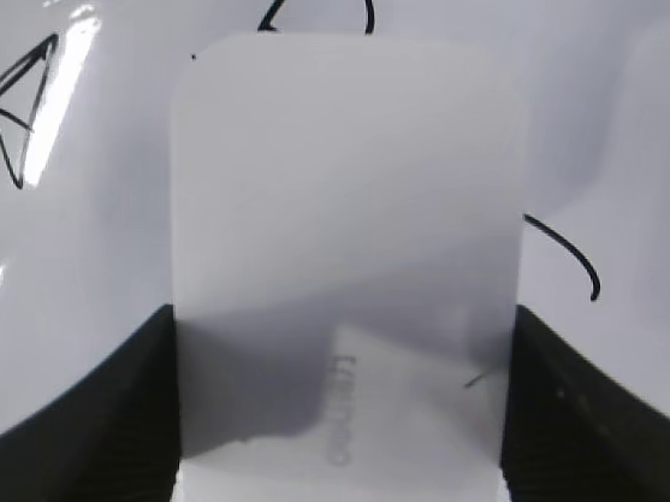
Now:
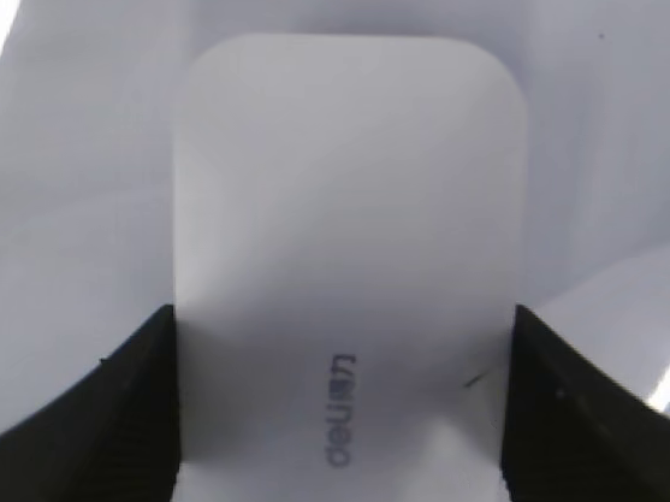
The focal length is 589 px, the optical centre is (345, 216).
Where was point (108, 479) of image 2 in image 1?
on the gripper
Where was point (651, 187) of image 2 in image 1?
out of view
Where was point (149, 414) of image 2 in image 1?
on the gripper
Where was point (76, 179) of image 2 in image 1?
out of view
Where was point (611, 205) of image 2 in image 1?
out of view
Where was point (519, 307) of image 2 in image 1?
on the gripper
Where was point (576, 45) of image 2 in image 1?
out of view
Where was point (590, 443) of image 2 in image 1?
on the gripper
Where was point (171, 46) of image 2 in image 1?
out of view
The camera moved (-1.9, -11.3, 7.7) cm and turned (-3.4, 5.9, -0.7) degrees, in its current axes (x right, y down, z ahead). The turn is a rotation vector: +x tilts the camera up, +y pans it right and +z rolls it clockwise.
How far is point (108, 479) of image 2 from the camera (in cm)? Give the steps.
Same point in image 1: it moves with the camera, so can't triangulate
Depth by eye ≈ 7.6 cm
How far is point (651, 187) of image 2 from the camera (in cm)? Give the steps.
Same point in image 1: out of view, so can't triangulate
Depth by eye ≈ 12.9 cm
